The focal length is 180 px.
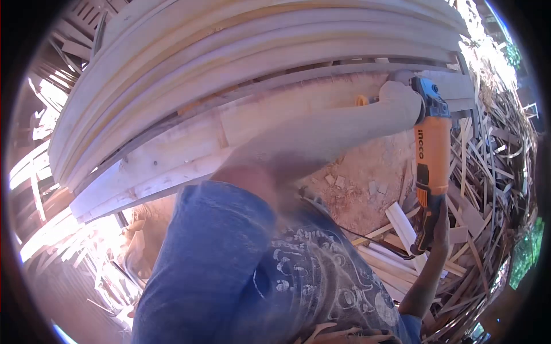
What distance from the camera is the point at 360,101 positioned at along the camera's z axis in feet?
0.852

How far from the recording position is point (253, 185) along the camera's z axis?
0.169m

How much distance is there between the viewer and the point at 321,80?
13.44 inches

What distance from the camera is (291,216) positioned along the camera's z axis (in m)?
0.334

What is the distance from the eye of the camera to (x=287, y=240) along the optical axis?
241 millimetres

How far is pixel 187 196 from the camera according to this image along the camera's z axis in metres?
0.156

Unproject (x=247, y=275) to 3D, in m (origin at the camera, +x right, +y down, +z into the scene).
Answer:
(-0.028, 0.083, 0.131)

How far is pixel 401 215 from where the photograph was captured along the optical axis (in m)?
1.264

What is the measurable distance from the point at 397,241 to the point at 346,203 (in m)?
0.671

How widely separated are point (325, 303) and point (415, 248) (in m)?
0.379

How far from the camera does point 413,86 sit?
0.269 meters

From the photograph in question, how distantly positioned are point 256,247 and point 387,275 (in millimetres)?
1804

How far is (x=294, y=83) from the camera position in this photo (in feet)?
1.133

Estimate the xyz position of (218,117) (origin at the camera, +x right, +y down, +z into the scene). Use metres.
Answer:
(-0.138, -0.135, 0.361)

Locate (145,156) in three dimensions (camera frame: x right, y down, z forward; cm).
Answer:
(-36.6, -5.6, 37.4)

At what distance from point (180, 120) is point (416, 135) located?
0.605 m
